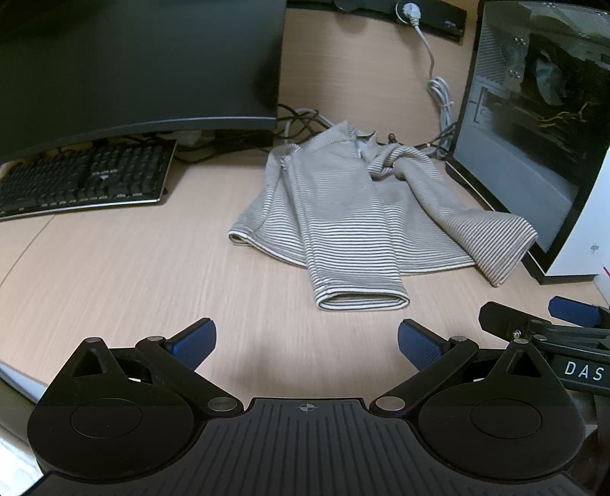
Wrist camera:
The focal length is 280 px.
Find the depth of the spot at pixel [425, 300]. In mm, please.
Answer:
277 millimeters
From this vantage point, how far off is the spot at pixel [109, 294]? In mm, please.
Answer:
234 millimeters
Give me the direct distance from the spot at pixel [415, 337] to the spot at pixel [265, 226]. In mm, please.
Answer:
230 millimeters
